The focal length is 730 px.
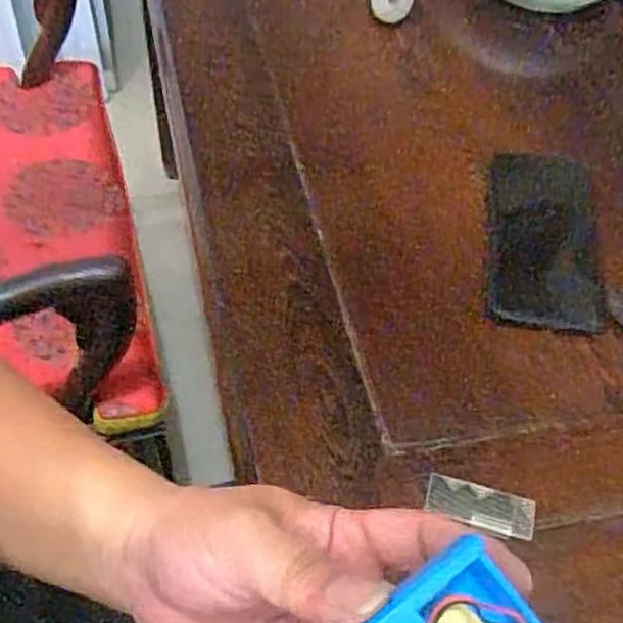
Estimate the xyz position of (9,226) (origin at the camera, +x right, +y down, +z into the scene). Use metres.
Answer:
(-0.359, -0.094, 0.857)

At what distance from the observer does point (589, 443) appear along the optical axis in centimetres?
43.8

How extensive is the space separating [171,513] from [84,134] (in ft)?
2.57

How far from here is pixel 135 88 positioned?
1632 mm

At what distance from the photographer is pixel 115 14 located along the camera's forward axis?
5.118 ft

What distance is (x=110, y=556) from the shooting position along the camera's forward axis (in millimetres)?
300

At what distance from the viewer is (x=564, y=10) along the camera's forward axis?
724mm

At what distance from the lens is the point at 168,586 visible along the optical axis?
10.72 inches

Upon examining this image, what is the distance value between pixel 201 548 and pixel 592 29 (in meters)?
0.66

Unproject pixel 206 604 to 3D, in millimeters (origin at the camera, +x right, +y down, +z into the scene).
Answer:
(-41, 114, 268)

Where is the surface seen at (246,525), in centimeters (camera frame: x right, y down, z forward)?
(-2.6, 8.2, 26.5)

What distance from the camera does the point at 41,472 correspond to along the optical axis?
31.1 centimetres

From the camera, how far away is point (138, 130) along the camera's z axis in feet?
5.30

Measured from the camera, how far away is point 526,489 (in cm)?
41.8
